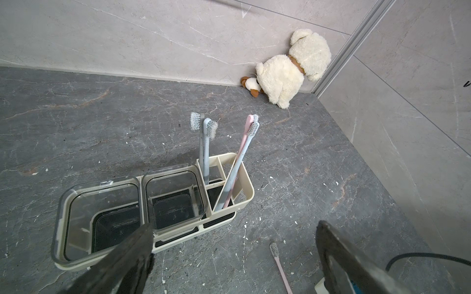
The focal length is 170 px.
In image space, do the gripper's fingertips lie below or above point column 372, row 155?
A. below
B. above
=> A
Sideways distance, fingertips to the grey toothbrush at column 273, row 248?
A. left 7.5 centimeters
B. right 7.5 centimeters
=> B
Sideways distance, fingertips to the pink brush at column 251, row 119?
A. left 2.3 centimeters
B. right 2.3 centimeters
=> B
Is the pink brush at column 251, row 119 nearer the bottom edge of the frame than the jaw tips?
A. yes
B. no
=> B
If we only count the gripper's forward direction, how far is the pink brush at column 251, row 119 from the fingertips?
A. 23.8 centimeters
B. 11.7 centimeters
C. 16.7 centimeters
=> C
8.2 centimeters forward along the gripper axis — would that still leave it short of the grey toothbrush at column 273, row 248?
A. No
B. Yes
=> B
